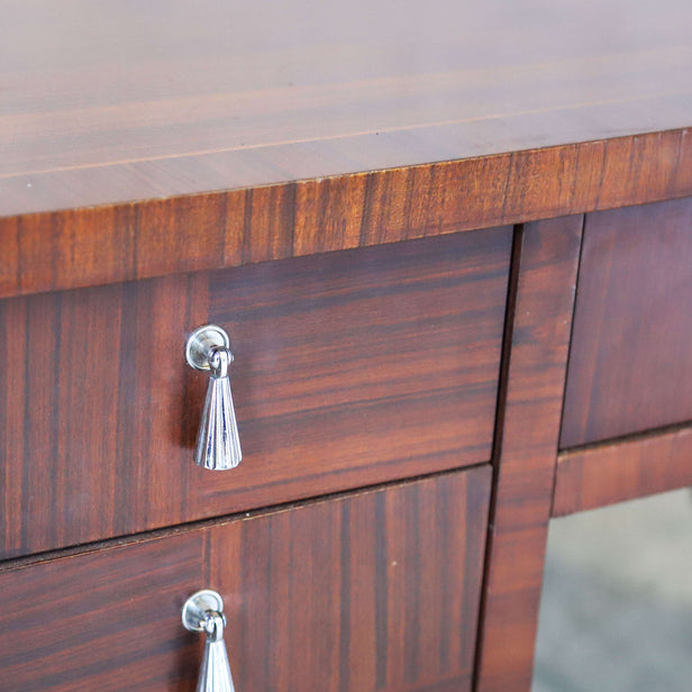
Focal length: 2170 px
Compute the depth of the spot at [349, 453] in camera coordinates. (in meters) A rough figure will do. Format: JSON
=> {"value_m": 1.01}
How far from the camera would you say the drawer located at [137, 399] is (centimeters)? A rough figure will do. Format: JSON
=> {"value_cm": 94}
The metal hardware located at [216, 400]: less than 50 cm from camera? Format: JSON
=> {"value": false}
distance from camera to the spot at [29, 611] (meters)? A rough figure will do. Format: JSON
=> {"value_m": 0.95}
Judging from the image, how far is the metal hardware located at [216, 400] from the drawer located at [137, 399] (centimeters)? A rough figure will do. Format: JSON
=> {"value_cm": 4}
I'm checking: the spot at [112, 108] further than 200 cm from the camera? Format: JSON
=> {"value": false}
